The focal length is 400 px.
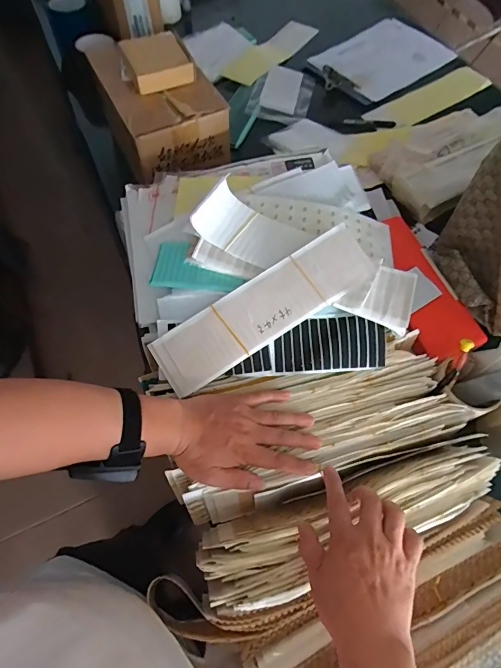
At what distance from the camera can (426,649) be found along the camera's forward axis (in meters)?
0.389

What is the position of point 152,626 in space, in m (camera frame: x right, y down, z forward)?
(-0.082, 0.244, 0.329)

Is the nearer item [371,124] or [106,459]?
[106,459]

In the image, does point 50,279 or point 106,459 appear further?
point 50,279

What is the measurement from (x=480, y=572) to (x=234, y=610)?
0.879 ft

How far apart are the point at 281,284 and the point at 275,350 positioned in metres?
0.083

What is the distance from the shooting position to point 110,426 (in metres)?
0.362

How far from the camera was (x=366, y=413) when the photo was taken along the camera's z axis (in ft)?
1.613

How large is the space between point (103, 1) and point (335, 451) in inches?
41.90

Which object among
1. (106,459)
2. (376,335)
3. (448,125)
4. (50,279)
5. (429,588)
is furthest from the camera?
(50,279)

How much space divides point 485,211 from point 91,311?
1640 millimetres

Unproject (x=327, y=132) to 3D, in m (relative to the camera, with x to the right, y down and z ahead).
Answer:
(0.151, -0.396, 0.775)

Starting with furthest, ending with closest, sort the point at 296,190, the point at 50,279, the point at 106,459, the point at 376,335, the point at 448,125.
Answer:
the point at 50,279 > the point at 448,125 > the point at 296,190 > the point at 376,335 > the point at 106,459

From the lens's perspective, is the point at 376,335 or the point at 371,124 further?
the point at 371,124

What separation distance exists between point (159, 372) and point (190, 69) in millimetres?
493

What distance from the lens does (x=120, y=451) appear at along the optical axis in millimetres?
379

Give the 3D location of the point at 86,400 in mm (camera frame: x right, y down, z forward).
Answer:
(-143, 58, 346)

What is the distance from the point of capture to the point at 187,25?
1.029 meters

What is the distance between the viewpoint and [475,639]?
0.387 metres

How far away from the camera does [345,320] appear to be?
52.1 centimetres

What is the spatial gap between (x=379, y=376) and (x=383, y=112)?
628mm

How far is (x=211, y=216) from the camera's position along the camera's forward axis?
0.506 meters

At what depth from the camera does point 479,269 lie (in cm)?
62.4
